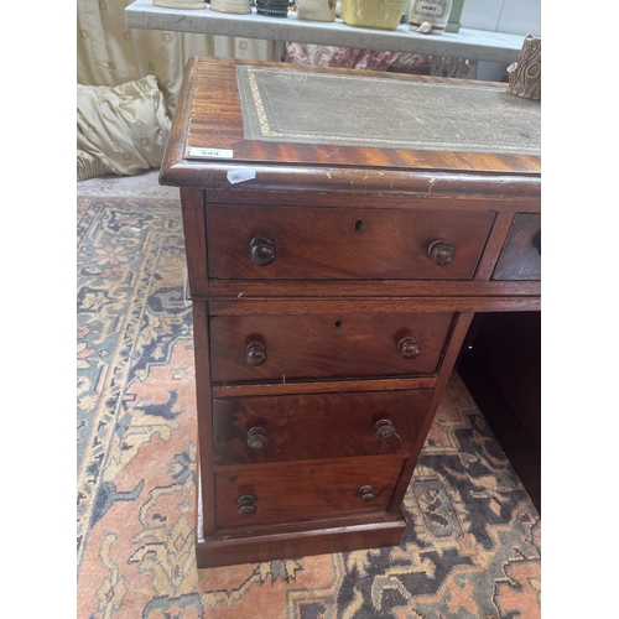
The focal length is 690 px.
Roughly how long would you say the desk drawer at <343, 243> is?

around 14.6 inches

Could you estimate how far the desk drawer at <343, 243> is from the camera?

around 36.8 inches

